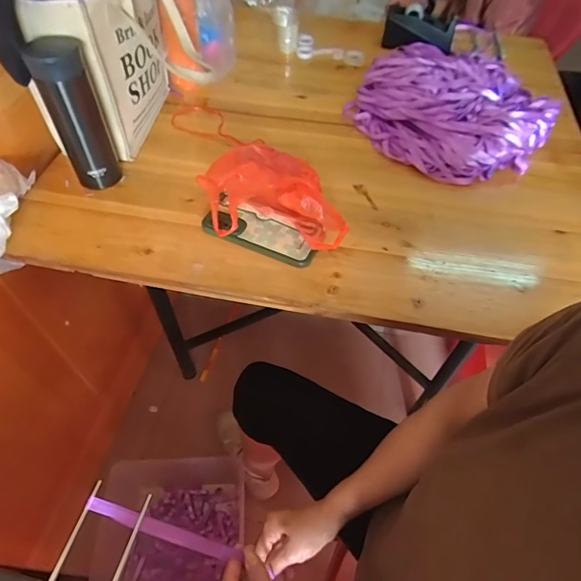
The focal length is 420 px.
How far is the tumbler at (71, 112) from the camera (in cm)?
57.9
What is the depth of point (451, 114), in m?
0.69
